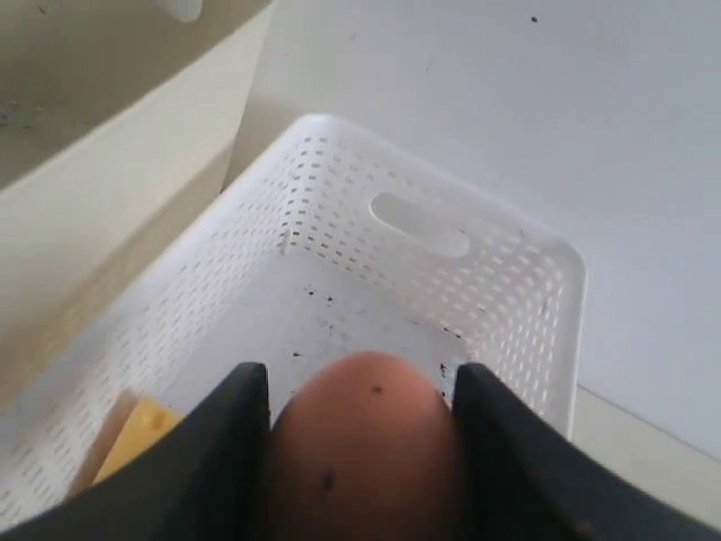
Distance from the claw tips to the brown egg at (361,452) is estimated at 0.028 m.
